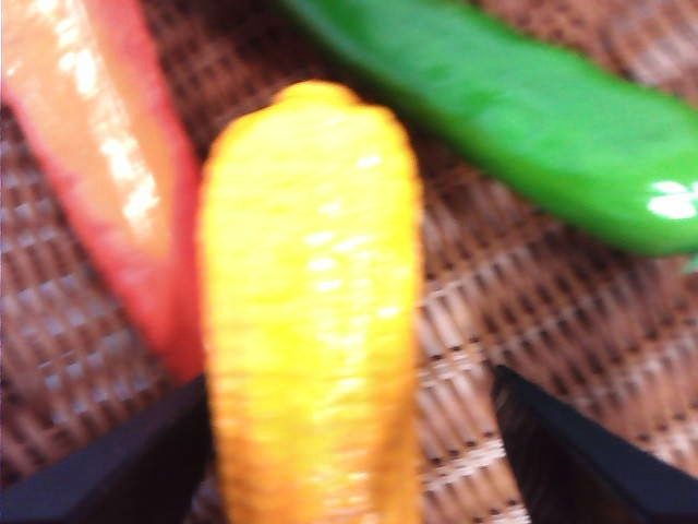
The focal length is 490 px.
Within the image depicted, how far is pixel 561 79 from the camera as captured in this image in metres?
0.10

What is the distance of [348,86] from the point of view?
5.37 inches

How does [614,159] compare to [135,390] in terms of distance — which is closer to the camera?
[614,159]

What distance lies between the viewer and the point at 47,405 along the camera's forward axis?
0.408ft

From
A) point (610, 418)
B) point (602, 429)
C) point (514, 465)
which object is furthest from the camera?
point (610, 418)

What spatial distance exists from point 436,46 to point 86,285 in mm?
107

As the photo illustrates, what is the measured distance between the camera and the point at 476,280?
13.8 centimetres

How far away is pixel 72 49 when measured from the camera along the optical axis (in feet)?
0.33

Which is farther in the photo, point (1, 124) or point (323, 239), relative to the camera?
point (1, 124)

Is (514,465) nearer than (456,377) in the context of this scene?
Yes

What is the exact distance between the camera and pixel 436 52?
0.378 ft

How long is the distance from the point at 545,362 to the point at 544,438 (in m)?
0.04

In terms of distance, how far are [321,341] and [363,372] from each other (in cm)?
1.1

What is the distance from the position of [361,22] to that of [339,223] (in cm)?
5.6

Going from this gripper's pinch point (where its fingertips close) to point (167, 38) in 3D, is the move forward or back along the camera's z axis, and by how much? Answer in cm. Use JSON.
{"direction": "forward", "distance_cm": 2.2}

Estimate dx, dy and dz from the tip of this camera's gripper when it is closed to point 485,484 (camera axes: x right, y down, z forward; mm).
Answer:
(35, 32, 15)

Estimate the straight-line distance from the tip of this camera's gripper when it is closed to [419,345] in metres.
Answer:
0.02

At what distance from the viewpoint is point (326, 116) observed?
0.323 ft

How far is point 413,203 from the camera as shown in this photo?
0.11m

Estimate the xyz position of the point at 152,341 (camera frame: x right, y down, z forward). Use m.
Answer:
(-0.052, 0.020, 0.125)

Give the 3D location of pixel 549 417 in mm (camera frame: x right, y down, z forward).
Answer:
(36, 29, 93)

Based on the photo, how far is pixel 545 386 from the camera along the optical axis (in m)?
0.14

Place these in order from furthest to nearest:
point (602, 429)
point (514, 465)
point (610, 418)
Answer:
point (610, 418) → point (514, 465) → point (602, 429)

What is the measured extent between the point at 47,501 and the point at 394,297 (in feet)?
0.21

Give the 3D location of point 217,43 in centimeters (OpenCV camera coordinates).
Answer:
(-4.0, -6.4, 14.4)

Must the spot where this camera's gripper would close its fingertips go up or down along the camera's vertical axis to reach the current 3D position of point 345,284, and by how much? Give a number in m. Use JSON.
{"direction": "up", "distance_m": 0.025}

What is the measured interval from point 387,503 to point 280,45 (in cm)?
12.2
